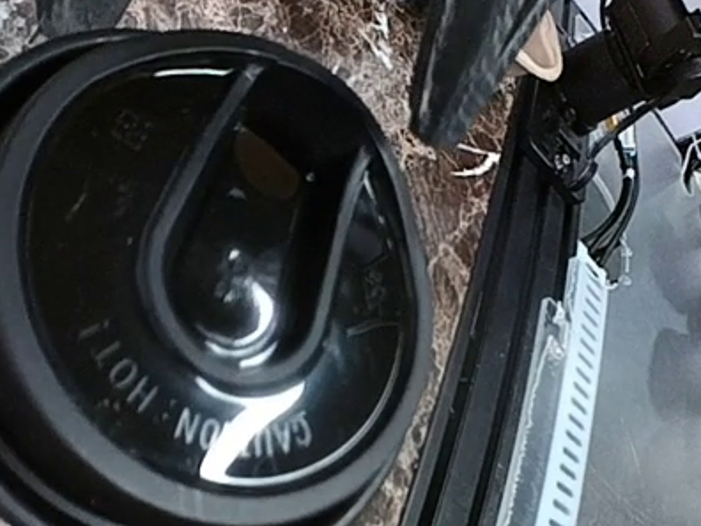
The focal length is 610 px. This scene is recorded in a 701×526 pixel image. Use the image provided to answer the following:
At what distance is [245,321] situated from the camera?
0.077 metres

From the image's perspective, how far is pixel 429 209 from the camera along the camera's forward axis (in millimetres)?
308

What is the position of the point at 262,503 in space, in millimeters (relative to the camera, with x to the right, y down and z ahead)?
(-11, 29, 69)

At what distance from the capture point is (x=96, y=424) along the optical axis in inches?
2.33

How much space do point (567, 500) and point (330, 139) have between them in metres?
0.287

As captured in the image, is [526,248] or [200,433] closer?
[200,433]

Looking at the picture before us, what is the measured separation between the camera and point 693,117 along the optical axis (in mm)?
642

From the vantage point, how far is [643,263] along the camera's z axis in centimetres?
47.3

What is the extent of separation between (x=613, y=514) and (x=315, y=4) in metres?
0.348

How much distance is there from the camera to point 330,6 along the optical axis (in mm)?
312

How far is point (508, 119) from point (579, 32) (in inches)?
9.76

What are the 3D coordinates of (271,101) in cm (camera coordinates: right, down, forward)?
(-1.2, -2.5, 9.1)

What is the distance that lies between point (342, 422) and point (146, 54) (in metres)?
0.057

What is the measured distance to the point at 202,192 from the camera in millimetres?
79

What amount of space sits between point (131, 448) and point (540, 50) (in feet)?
1.273

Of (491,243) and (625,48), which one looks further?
(625,48)

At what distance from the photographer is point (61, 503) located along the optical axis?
6.0 cm

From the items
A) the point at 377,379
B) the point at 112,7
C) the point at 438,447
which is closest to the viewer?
the point at 377,379

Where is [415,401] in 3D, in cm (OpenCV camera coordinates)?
(1.0, 2.1, 9.0)

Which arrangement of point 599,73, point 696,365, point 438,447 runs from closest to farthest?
point 438,447
point 599,73
point 696,365

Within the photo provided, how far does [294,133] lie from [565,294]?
313 millimetres

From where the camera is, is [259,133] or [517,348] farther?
[517,348]

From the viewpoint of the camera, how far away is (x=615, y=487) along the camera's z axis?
0.344 metres
